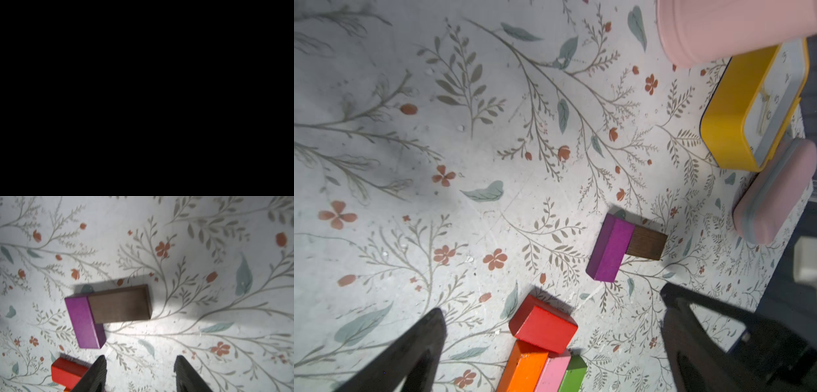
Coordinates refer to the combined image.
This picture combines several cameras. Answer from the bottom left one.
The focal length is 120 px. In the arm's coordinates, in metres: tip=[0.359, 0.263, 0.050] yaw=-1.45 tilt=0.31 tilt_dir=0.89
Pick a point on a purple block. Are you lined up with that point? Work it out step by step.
Purple block: pixel (84, 321)
Where the gripper would land: (151, 333)
Offset right in the picture ≈ -0.069 m
Offset up in the picture ≈ 0.012 m
Picture right, in the arm's axes = (cos(yaw), sin(yaw)) = (cos(-1.45), sin(-1.45)) = (0.121, -0.993)
Picture up, in the arm's axes = (-sin(yaw), cos(yaw)) = (0.993, 0.121)
Move = offset right × picture right + offset up × picture up = -0.069 × (0.121, -0.993) + 0.012 × (0.993, 0.121) = (0.004, 0.070) m
Target = tip + move = (0.359, 0.263) + (0.004, 0.070) = (0.363, 0.333) m
Distance to move = √(0.004² + 0.070²) = 0.070 m
Lined up (within 0.02 m)? 0.070 ≥ 0.02, so no
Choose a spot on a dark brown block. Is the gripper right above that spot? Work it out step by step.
Dark brown block: pixel (120, 304)
Where the gripper would land: (151, 333)
Offset right in the picture ≈ -0.027 m
Offset up in the picture ≈ 0.034 m
Picture right, in the arm's axes = (cos(yaw), sin(yaw)) = (cos(-1.45), sin(-1.45)) = (0.121, -0.993)
Picture up, in the arm's axes = (-sin(yaw), cos(yaw)) = (0.993, 0.121)
Move = offset right × picture right + offset up × picture up = -0.027 × (0.121, -0.993) + 0.034 × (0.993, 0.121) = (0.030, 0.031) m
Target = tip + move = (0.359, 0.263) + (0.030, 0.031) = (0.389, 0.294) m
Distance to move = √(0.030² + 0.031²) = 0.043 m
Lined up (within 0.02 m)? 0.043 ≥ 0.02, so no
